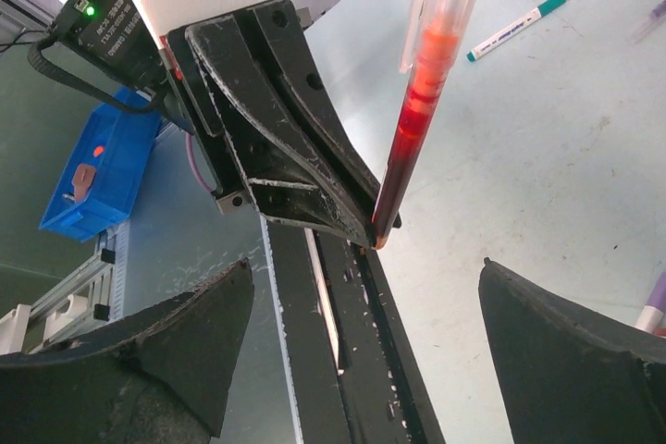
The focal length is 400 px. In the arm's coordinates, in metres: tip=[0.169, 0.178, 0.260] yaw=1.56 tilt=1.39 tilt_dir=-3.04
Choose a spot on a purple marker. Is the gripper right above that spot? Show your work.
Purple marker: pixel (659, 301)
Where the gripper would land: (517, 355)
Error right in the picture: about 0.112 m
Error up in the picture: about 0.028 m
Picture right, in the arm's axes = (cos(yaw), sin(yaw)) = (cos(1.56), sin(1.56)) = (0.011, 1.000)
Picture up, in the arm's axes = (-sin(yaw), cos(yaw)) = (-1.000, 0.011)
Move = error right * picture right + error up * picture up = 0.112 * (0.011, 1.000) + 0.028 * (-1.000, 0.011) = (-0.027, 0.112) m
Target = tip + move = (0.169, 0.178) + (-0.027, 0.112) = (0.142, 0.290) m
Distance to move = sqrt((-0.027)^2 + 0.112^2) = 0.115 m
Lined up (within 0.02 m)? 0.115 >= 0.02, so no
